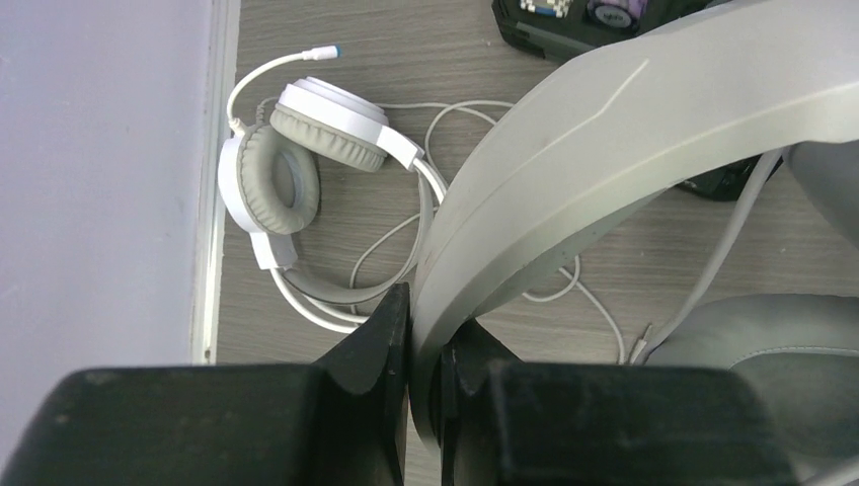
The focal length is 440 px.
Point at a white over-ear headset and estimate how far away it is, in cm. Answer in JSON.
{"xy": [329, 124], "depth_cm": 33.7}
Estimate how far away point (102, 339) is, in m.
0.448
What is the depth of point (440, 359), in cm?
9.7
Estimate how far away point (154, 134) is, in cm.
48.6
